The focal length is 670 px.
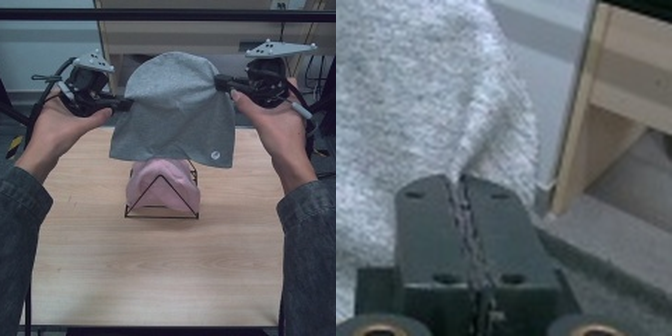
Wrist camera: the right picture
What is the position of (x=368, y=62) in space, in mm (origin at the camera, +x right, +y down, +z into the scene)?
(-33, -26, 160)

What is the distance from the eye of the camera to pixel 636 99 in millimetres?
1461

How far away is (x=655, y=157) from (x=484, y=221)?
1.89 meters

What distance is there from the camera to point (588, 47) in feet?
4.73

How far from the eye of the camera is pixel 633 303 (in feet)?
4.81

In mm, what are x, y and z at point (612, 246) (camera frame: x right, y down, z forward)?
(247, 184, 1614)

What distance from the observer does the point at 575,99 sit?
59.35 inches

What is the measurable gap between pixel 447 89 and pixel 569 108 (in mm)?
1382

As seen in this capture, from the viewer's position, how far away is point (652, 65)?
4.623 ft

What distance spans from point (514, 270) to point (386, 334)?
21mm

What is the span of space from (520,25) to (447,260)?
144.2 centimetres

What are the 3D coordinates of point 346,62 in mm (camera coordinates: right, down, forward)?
(-39, -26, 161)

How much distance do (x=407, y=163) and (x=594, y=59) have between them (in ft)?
4.44

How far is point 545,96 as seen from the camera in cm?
153.7

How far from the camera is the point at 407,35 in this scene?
0.16 metres

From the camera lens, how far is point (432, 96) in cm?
15.3

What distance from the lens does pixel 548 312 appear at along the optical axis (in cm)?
8.2
